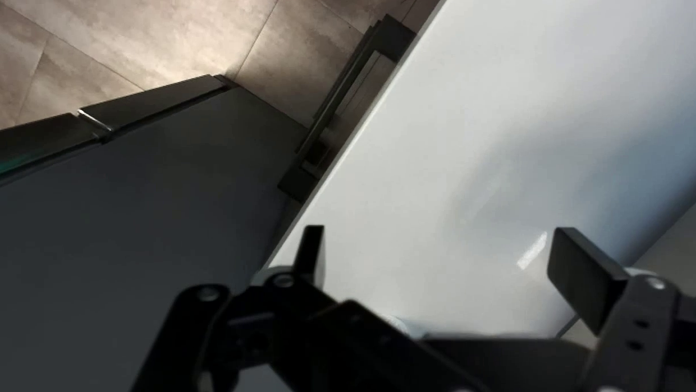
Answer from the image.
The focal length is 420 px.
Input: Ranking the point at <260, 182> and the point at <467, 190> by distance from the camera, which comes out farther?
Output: The point at <260, 182>.
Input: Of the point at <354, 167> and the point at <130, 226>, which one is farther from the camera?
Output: The point at <130, 226>.
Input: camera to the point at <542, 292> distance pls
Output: 0.393m.
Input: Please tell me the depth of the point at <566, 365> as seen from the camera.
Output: 0.085m.
